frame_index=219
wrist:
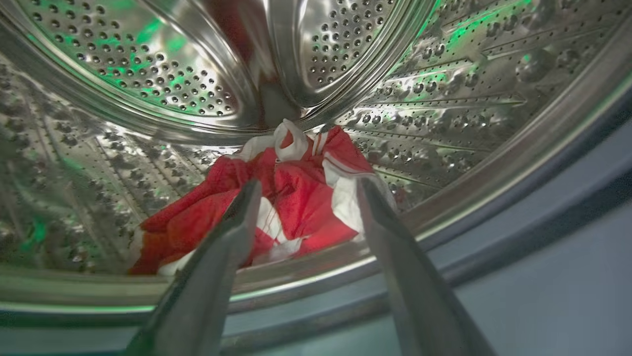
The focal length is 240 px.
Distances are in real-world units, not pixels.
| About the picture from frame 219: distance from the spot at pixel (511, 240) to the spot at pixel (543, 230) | 15 mm |
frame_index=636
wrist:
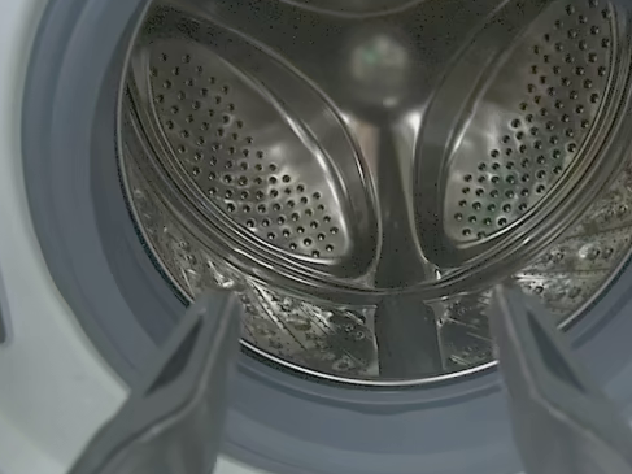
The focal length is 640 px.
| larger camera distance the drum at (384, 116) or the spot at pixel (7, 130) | the drum at (384, 116) |
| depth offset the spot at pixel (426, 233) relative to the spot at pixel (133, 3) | 449 mm |
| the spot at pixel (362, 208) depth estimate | 705 mm |
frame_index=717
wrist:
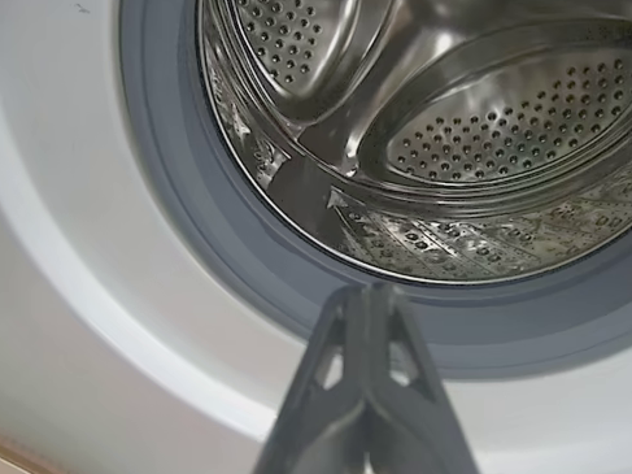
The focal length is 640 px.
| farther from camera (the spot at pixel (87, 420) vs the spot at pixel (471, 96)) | the spot at pixel (471, 96) |
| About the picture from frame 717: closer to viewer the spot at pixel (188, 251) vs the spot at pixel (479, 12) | the spot at pixel (188, 251) |
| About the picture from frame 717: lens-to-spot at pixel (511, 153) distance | 715 mm |
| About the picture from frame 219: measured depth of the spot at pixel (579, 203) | 106 mm |
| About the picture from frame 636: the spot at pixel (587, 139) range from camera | 654 mm |
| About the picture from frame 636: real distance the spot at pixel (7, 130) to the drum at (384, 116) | 428 mm |
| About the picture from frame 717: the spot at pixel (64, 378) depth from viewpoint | 435 mm |
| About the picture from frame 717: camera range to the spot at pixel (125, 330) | 413 mm |
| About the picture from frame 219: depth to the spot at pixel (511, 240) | 125 mm |
